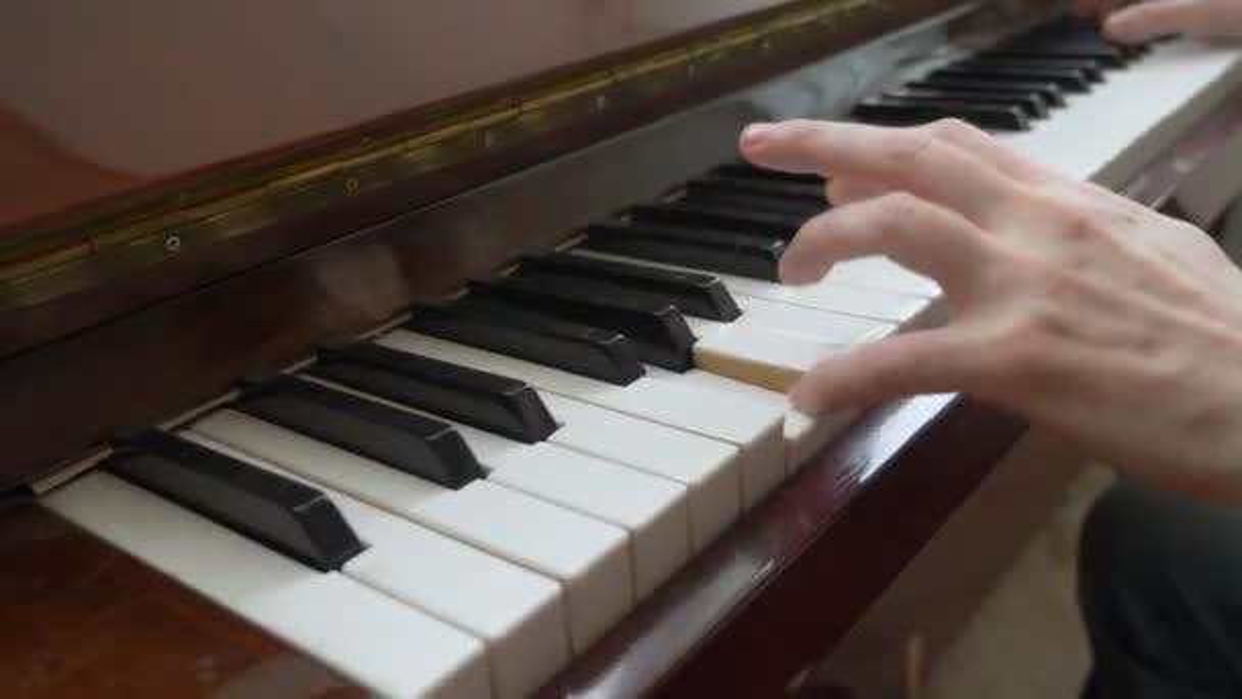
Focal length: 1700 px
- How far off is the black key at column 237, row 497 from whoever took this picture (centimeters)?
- It's roughly 50.5 centimeters from the lens.
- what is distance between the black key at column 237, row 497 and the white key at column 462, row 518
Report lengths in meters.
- Somewhere around 0.069 meters.
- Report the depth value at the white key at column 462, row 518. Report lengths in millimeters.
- About 492 millimeters.
